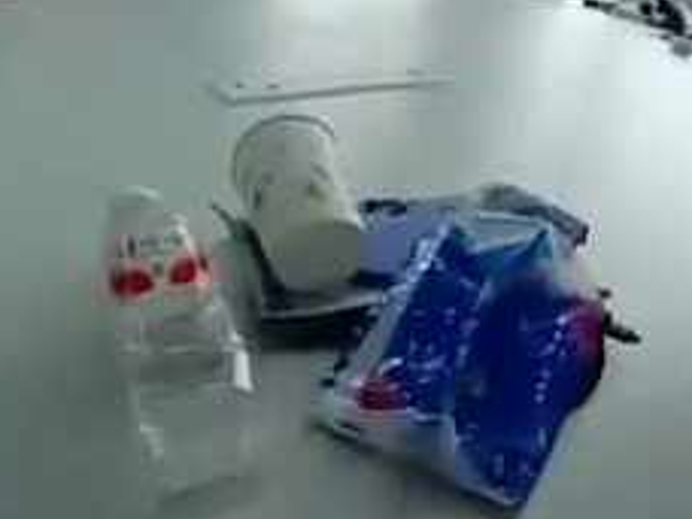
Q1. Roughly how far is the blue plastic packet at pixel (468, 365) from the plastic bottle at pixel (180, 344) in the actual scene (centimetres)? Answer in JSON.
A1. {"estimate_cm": 12.9}

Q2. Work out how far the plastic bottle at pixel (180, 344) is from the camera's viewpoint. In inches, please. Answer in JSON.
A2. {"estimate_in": 9.9}

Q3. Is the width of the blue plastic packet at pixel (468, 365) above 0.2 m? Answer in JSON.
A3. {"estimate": false}

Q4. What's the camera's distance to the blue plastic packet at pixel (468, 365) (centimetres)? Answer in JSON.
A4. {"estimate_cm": 29.1}

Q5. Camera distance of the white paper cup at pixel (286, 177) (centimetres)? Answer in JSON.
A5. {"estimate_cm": 32.9}

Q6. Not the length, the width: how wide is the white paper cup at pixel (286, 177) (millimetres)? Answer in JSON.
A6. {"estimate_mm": 53}

